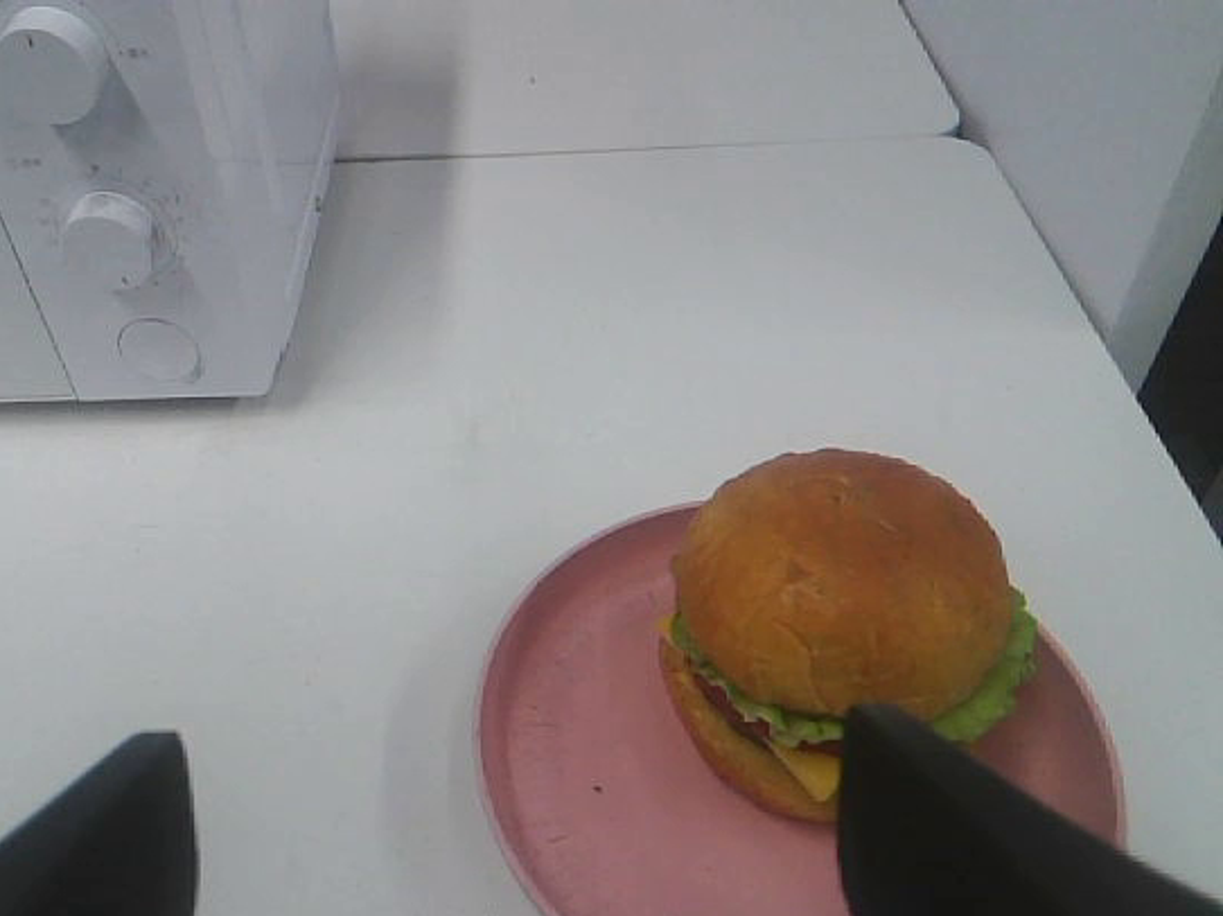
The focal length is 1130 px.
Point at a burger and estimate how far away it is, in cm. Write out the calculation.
Position in the image: (840, 576)
Endpoints: (675, 710), (991, 531)
Span in pixels = √((991 − 675)² + (710 − 531)²) = 363 px
Real span ≈ 11.8 cm
Distance from the camera = focal length × real span ÷ span in pixels = 1130 × 11.8 ÷ 363 = 36.7 cm
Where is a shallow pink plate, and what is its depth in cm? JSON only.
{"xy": [698, 896], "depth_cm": 37.3}
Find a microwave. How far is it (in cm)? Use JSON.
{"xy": [46, 201], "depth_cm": 45.0}
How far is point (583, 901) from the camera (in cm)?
37.0
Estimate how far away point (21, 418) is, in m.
0.538
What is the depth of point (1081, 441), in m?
0.524
